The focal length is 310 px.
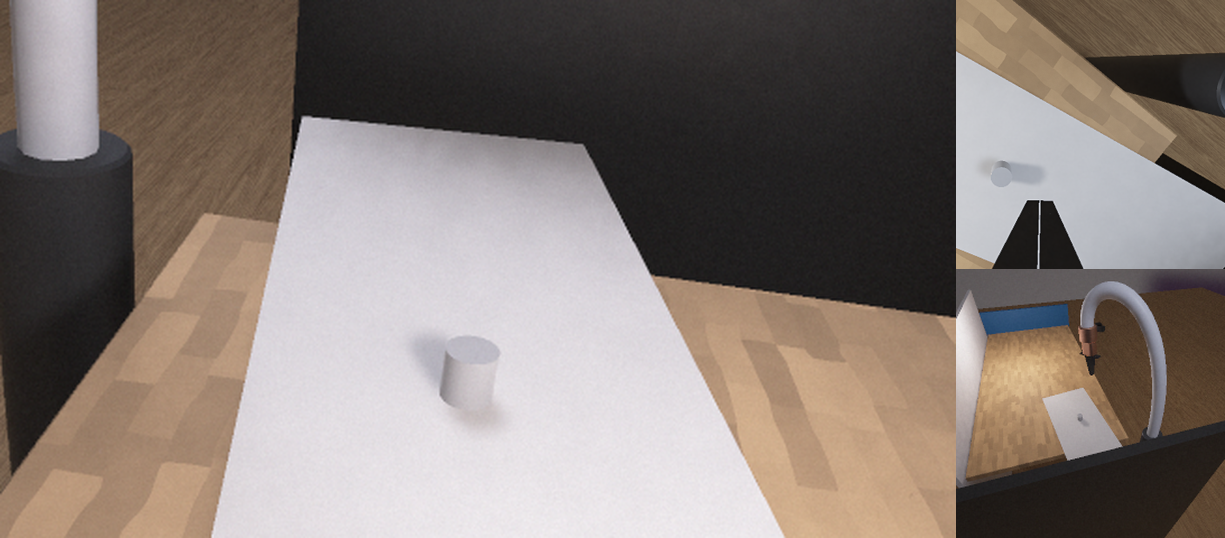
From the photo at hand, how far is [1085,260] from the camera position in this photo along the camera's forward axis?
0.459 meters

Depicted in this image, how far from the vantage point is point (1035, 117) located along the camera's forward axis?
1.275 feet

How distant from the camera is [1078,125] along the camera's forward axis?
0.407 m

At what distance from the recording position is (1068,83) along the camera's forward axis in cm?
39.2

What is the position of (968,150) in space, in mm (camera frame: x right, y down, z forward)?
(-156, 21, 375)

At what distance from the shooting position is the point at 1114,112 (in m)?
0.417

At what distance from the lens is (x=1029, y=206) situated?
15.1cm

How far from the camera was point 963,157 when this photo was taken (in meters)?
0.375

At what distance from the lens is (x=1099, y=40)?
46.07 inches

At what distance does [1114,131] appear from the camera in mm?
423
